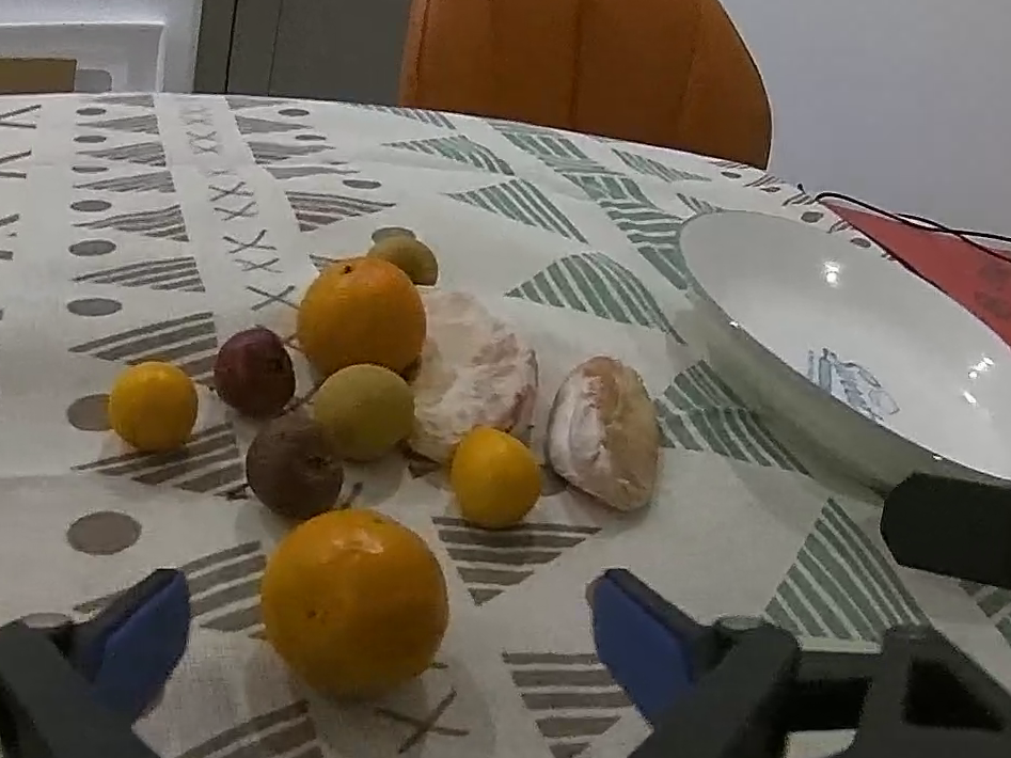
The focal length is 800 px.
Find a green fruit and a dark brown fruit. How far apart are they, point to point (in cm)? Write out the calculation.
Green fruit: pixel (365, 410), depth ≈ 22.0 cm
Dark brown fruit: pixel (253, 367), depth ≈ 22.6 cm
Offset in the image plane ≈ 3.5 cm
Depth offset = 22.6 − 22.0 = 0.6 cm
Distance = √(offset in the image plane² + depth offset²) = √(3.5² + 0.6²) = 3.6 cm
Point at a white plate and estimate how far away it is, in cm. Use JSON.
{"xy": [828, 333], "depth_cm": 35.3}
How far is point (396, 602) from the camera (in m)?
0.151
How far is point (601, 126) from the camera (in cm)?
84.6
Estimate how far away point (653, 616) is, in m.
0.119
